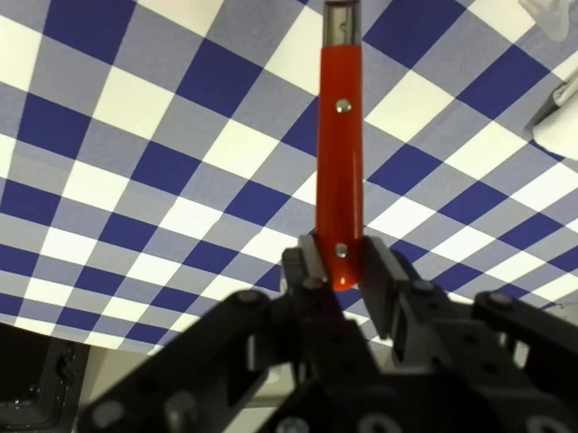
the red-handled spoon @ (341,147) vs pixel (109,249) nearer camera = red-handled spoon @ (341,147)
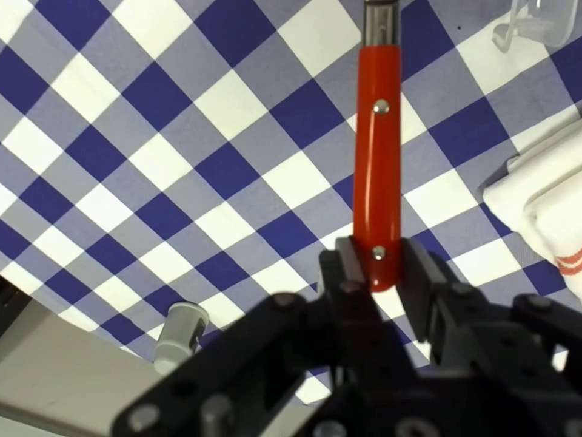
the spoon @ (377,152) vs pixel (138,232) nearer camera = spoon @ (377,152)
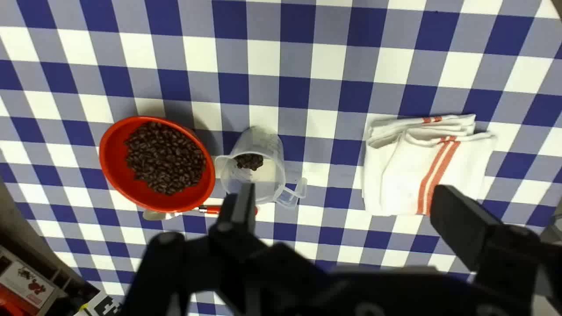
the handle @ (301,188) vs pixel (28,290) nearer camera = handle @ (301,188)
